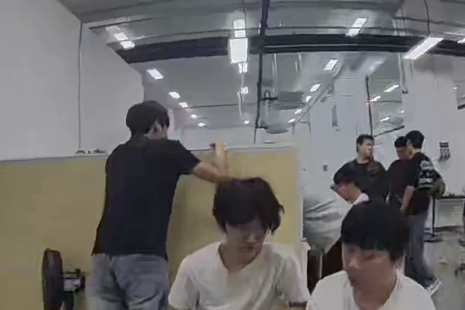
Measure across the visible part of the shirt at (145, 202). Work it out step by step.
True size ≈ 52.5 cm
Edge pixels: (138, 254), (155, 139)
Size in the image = √((155 - 138)² + (254 - 139)²) = 116 px
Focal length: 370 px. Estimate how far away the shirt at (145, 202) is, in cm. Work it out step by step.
Depth = focal length · true size / size in the image = 370 · 52.5 / 116 = 167.5 cm
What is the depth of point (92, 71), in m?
4.159
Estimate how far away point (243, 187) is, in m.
1.237
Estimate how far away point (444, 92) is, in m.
6.325
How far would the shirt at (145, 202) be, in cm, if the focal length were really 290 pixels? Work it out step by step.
Depth = focal length · true size / size in the image = 290 · 52.5 / 116 = 131.2 cm
